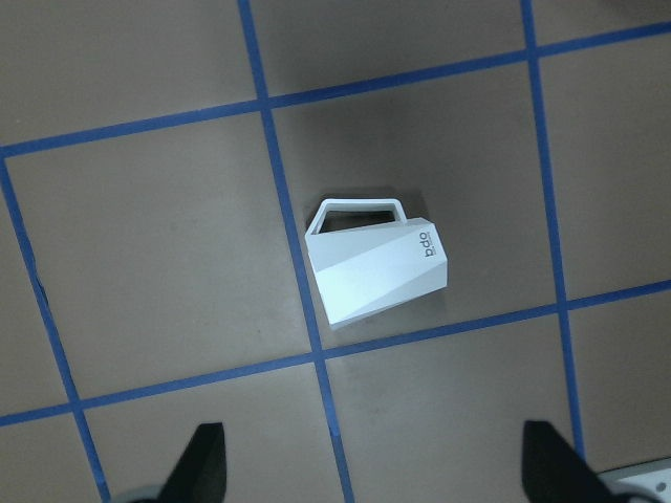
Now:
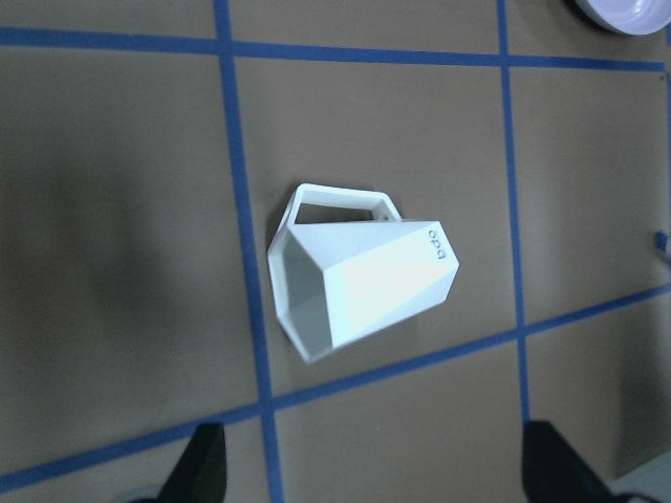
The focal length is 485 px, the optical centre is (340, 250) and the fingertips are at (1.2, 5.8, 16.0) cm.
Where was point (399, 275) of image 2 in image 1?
[385, 271]
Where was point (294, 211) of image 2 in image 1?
[317, 221]
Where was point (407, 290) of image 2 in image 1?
[393, 283]
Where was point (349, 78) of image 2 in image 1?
[365, 105]
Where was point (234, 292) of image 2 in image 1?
[287, 279]
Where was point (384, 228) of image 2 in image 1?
[381, 233]
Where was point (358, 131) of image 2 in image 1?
[377, 147]
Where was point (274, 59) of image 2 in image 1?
[302, 104]
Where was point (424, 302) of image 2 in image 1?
[414, 290]
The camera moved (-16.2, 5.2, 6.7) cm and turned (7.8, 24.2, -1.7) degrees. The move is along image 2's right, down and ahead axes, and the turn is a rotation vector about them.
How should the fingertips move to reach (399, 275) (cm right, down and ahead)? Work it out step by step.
Match in image 1: (385, 271)
Lens distortion: small
Without the rotation = (385, 271) rotated by (-7.8, -24.2, 1.7) degrees = (171, 340)
Shift in x = 171 − 399 = -228 px
Pixels from centre = 171 − 340 = -169 px
Depth = (focal length × move right − pixels from centre × move ahead) / shift = (485 × (-16.2) − (-169) × 6.7) / (-228) = (-7857 − (-1132.3)) / (-228) = -6724.7 / (-228) = 29.5 cm
Right of the camera = (x − centre x) × depth / focal length = (399 − 340) × 29.5 / 485 = 3.6 cm
Down from the camera = (y − centre y) × depth / focal length = (275 − 250) × 29.5 / 485 = 1.5 cm
From the fingertips = (right, down, depth) − fingertips = (3.6, 1.5, 29.5) − (1.2, 5.8, 16.0) = (2.4, -4.3, 13.5) cm
Between the fingers? no
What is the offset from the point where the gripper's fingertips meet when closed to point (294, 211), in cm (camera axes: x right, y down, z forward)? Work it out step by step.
Match in image 1: (317, 221)
Lens distortion: small
Without the rotation = (317, 221) rotated by (-7.8, -24.2, 1.7) degrees = (93, 285)
Shift in x = 93 − 294 = -201 px
Pixels from centre = 93 − 340 = -247 px
Depth = (focal length × move right − pixels from centre × move ahead) / shift = (485 × (-16.2) − (-247) × 6.7) / (-201) = (-7857 − (-1654.9)) / (-201) = -6202.1 / (-201) = 30.9 cm
Right of the camera = (x − centre x) × depth / focal length = (294 − 340) × 30.9 / 485 = -2.9 cm
Down from the camera = (y − centre y) × depth / focal length = (211 − 250) × 30.9 / 485 = -2.5 cm
From the fingertips = (right, down, depth) − fingertips = (-2.9, -2.5, 30.9) − (1.2, 5.8, 16.0) = (-4.1, -8.3, 14.9) cm
Between the fingers? no
